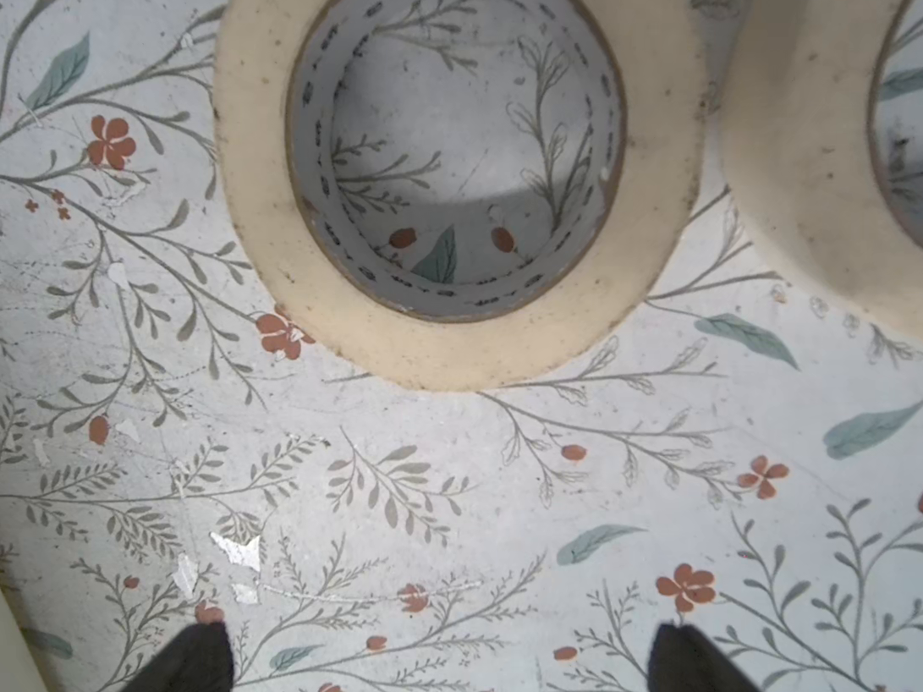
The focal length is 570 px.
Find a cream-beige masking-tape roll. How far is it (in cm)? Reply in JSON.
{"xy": [462, 74], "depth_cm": 16.6}
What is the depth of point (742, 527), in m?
0.196
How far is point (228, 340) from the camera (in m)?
0.193
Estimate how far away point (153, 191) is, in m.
0.181
